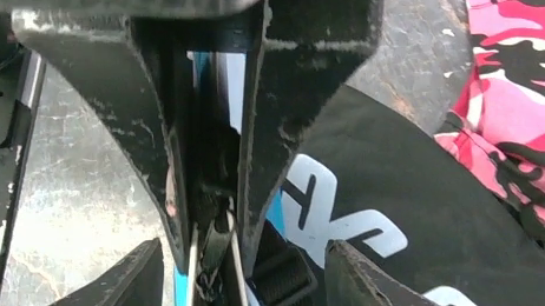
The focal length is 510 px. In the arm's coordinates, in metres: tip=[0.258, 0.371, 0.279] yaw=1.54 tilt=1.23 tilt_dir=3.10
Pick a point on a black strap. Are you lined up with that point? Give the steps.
Black strap: pixel (284, 284)
Where the gripper would land if it went straight down: (244, 249)
Gap right in the image ≈ 0.016 m
Gap up in the image ≈ -0.003 m
Image right, in the arm's axes = (cos(yaw), sin(yaw)) = (cos(1.54), sin(1.54)) = (0.031, 1.000)
Image up, in the arm's axes = (-sin(yaw), cos(yaw)) = (-1.000, 0.031)
Move = gap right · image right + gap up · image up = 0.016 · (0.031, 1.000) + (-0.003) · (-1.000, 0.031) = (0.003, 0.016) m
New position = tip + move = (0.258, 0.371) + (0.003, 0.016) = (0.261, 0.387) m
Length of the move = √(0.003² + 0.016²) = 0.016 m
Lined up (within 0.02 m)? 0.016 < 0.02, so yes
